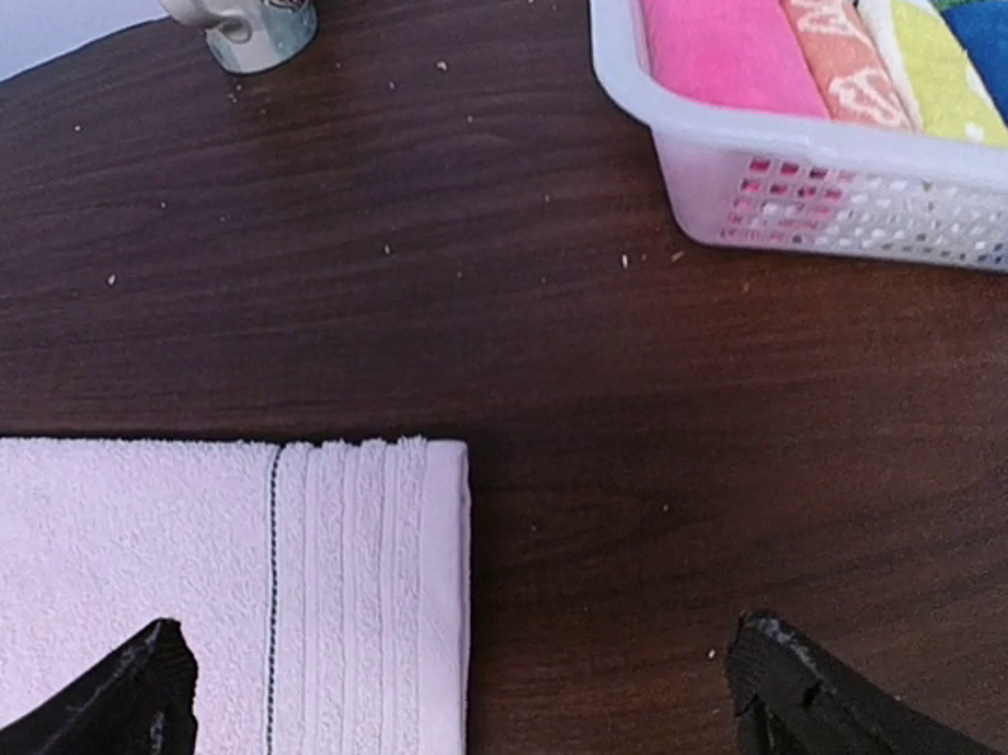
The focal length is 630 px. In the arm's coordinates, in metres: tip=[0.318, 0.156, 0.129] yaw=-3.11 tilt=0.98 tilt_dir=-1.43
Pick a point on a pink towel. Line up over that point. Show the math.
Pink towel: pixel (309, 566)
Where the gripper would land: (525, 669)
Error right in the image ≈ -0.074 m
Error up in the image ≈ 0.036 m
Image right, in the arm's axes = (cos(yaw), sin(yaw)) = (cos(-3.11), sin(-3.11)) = (-1.000, -0.032)
Image up, in the arm's axes = (-sin(yaw), cos(yaw)) = (0.032, -1.000)
Move = error right · image right + error up · image up = -0.074 · (-1.000, -0.032) + 0.036 · (0.032, -1.000) = (0.075, -0.034) m
New position = tip + move = (0.318, 0.156) + (0.075, -0.034) = (0.393, 0.122) m
Length of the move = √(0.075² + (-0.034)²) = 0.082 m
Lined up already (within 0.02 m)? 0.082 ≥ 0.02, so no
